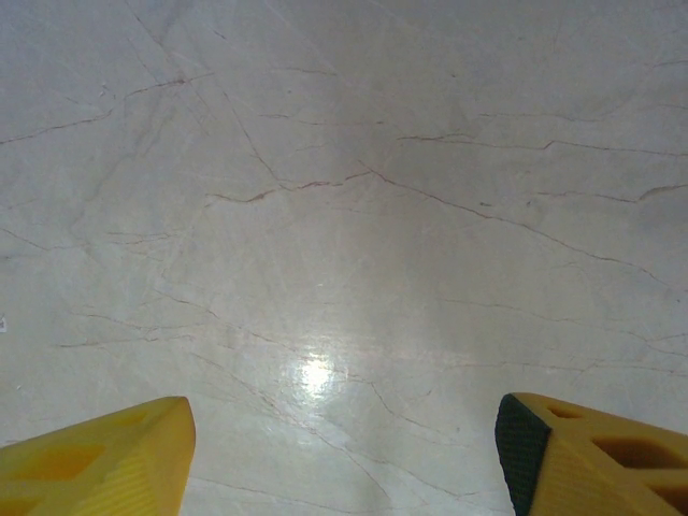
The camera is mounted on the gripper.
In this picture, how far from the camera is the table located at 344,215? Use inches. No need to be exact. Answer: 6 inches
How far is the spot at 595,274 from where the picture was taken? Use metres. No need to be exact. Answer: 0.15 metres
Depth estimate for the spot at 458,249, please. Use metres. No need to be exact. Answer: 0.16 metres
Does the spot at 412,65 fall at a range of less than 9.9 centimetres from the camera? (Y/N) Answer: N
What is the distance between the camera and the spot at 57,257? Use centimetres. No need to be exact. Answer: 20 centimetres
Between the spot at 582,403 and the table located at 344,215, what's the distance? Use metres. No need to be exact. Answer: 0.12 metres
